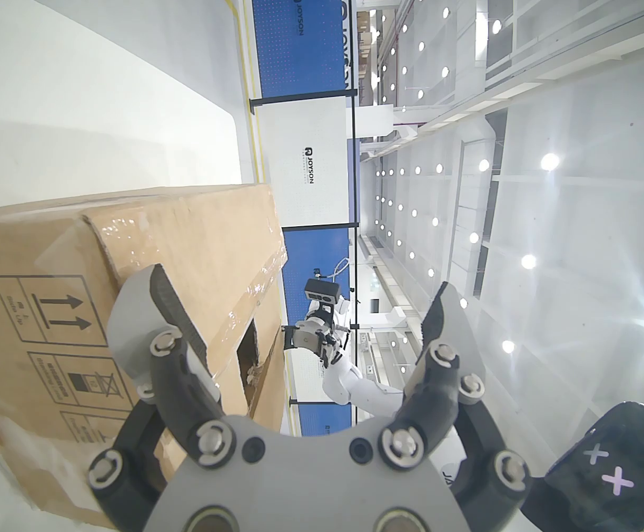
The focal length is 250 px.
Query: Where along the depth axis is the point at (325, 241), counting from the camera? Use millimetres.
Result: About 3209 mm.
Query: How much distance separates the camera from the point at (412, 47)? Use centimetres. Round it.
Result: About 524 cm.
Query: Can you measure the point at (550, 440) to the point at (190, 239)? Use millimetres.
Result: About 5353 mm.
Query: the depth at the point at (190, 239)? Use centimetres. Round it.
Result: About 14 cm.
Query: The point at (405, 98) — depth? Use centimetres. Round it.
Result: About 554 cm.
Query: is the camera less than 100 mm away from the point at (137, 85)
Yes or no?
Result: No.
